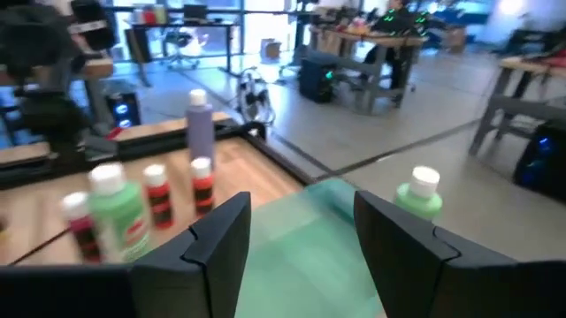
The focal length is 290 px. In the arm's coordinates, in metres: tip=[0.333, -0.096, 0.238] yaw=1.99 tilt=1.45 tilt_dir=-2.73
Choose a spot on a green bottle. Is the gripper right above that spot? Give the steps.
Green bottle: pixel (417, 198)
Going straight down, the gripper lands: below the picture
Gap right in the picture ≈ 0.138 m
Gap up in the picture ≈ 0.165 m
Picture right, in the arm's axes = (cos(yaw), sin(yaw)) = (cos(1.99), sin(1.99)) = (-0.407, 0.913)
Picture up, in the arm's axes = (-sin(yaw), cos(yaw)) = (-0.913, -0.407)
Move = gap right × picture right + gap up × picture up = 0.138 × (-0.407, 0.913) + 0.165 × (-0.913, -0.407) = (-0.207, 0.059) m
New position = tip + move = (0.333, -0.096) + (-0.207, 0.059) = (0.126, -0.037) m
Length of the move = √((-0.207)² + 0.059²) = 0.215 m
Lined up (within 0.02 m)? 0.215 ≥ 0.02, so no
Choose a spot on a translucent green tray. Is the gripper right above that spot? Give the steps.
Translucent green tray: pixel (307, 278)
Going straight down, the gripper lands: below the picture
Gap right in the picture ≈ 0.025 m
Gap up in the picture ≈ 0.172 m
Picture right, in the arm's axes = (cos(yaw), sin(yaw)) = (cos(1.99), sin(1.99)) = (-0.407, 0.913)
Picture up, in the arm's axes = (-sin(yaw), cos(yaw)) = (-0.913, -0.407)
Move = gap right × picture right + gap up × picture up = 0.025 × (-0.407, 0.913) + 0.172 × (-0.913, -0.407) = (-0.167, -0.047) m
New position = tip + move = (0.333, -0.096) + (-0.167, -0.047) = (0.166, -0.143) m
Length of the move = √((-0.167)² + (-0.047)²) = 0.173 m
Lined up (within 0.02 m)? 0.173 ≥ 0.02, so no
